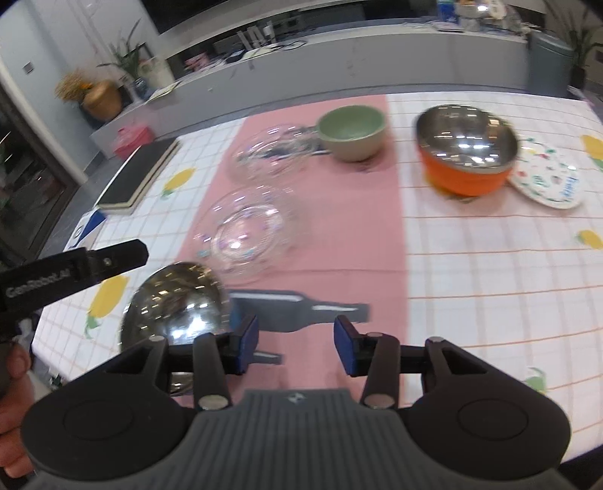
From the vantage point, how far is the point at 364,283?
0.272m

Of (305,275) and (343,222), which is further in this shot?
(343,222)

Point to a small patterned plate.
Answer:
(547, 181)

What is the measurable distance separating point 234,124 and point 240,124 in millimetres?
22

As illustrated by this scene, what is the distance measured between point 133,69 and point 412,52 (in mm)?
1804

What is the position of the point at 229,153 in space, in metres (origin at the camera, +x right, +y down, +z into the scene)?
(-0.124, -0.185, 0.489)

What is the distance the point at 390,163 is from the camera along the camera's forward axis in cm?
35.5

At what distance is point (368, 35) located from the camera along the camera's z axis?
106.5cm

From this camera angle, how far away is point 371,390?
0.062 m

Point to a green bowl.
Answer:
(352, 132)

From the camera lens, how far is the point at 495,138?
25.4 centimetres

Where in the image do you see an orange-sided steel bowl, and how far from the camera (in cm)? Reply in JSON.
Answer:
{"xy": [466, 151], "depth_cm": 27.9}

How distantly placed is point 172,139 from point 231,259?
425mm

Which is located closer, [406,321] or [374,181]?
[406,321]

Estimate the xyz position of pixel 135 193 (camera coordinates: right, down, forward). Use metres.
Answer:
(-0.324, -0.123, 0.496)

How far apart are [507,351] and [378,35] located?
1470 millimetres

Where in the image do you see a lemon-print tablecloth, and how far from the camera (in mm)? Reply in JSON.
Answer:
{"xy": [490, 264], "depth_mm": 238}

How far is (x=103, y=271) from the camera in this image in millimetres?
124

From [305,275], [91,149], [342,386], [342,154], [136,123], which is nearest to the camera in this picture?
[342,386]

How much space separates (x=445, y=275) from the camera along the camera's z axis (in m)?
0.250

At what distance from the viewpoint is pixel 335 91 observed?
1.372 metres
